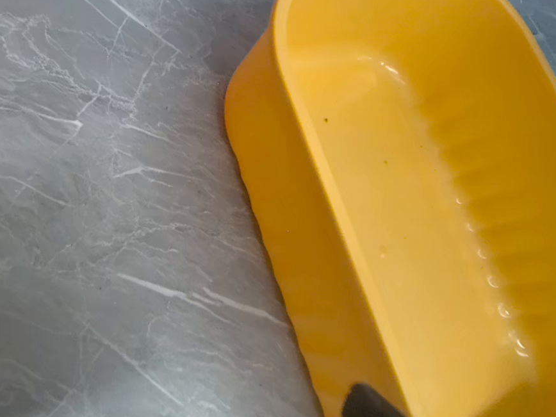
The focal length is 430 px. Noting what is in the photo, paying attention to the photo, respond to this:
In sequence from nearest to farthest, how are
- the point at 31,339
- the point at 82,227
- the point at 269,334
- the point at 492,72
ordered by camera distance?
the point at 31,339
the point at 82,227
the point at 269,334
the point at 492,72

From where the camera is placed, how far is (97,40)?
0.195 m

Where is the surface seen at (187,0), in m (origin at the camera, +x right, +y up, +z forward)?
(-0.050, 0.110, 0.232)

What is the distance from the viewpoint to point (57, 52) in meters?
0.181

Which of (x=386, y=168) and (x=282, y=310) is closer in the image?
(x=282, y=310)

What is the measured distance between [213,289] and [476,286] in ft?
0.547

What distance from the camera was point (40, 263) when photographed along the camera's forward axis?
6.23 inches

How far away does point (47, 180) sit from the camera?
16.6cm

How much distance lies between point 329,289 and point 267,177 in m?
0.050

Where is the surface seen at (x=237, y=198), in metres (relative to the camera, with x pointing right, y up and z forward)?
(-0.021, 0.005, 0.220)

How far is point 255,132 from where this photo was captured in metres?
0.196

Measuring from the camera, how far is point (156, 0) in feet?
0.723

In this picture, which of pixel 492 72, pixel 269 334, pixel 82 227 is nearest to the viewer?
pixel 82 227

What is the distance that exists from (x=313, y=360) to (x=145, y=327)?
75 millimetres

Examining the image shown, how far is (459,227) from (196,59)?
0.183 metres

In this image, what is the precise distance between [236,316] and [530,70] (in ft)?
0.648

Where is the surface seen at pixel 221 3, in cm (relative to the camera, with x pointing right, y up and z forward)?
(-3.3, 11.2, 24.6)

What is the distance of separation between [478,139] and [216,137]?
15.9 centimetres

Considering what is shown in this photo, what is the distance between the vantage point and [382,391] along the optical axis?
0.171 meters

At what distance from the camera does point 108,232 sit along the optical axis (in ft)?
0.584

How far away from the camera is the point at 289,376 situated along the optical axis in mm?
213

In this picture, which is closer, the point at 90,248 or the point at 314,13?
the point at 90,248

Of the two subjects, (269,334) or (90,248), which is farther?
(269,334)
